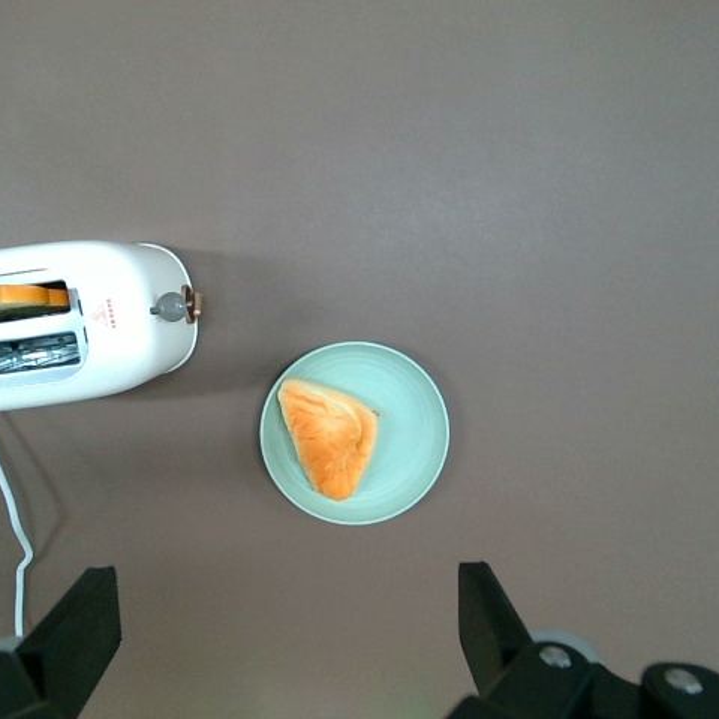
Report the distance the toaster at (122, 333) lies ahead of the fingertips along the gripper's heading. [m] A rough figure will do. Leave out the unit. 0.31
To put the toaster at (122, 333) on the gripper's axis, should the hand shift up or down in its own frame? up
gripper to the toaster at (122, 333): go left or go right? left
